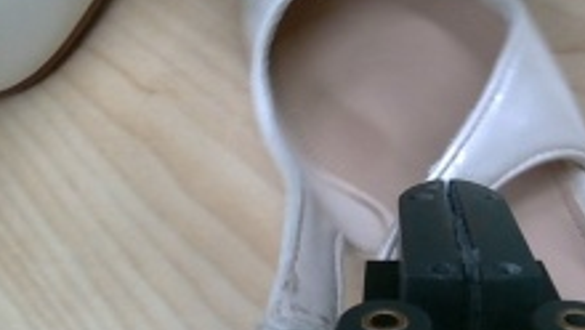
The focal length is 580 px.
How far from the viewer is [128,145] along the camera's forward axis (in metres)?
0.216

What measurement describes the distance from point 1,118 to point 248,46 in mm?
104

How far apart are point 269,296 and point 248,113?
0.064m

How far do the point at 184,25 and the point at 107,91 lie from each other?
3.7cm

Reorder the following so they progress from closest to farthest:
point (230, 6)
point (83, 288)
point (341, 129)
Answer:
point (341, 129)
point (83, 288)
point (230, 6)

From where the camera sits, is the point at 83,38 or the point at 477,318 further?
the point at 83,38

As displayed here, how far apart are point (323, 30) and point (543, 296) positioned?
12.6cm

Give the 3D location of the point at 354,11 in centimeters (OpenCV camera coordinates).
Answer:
(2.0, -4.7, 17.9)

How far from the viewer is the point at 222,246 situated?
186mm

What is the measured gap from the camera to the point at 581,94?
6.23 inches

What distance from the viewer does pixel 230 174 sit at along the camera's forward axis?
19.5 cm

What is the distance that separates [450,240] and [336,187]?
88mm

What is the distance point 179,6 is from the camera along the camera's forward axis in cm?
23.3

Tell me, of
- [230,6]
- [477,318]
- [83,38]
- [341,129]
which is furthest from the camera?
[83,38]

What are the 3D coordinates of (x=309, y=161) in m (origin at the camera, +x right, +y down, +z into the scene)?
(0.006, -0.001, 0.178)

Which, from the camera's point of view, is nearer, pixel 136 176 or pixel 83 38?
pixel 136 176

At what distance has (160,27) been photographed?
0.762ft

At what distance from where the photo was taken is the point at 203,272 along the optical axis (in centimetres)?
18.5

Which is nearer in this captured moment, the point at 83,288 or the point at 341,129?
the point at 341,129

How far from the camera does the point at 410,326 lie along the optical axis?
0.228 feet

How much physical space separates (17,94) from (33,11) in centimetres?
4.0

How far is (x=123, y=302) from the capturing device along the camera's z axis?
0.192 meters

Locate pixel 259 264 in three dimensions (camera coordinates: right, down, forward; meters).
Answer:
(-0.009, 0.030, 0.178)
